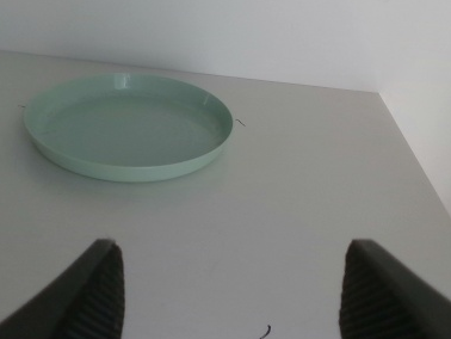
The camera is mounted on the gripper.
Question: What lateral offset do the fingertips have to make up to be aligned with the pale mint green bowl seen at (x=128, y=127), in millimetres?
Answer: left 83 millimetres

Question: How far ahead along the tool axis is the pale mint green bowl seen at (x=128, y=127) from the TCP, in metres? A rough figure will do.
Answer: 0.37 metres

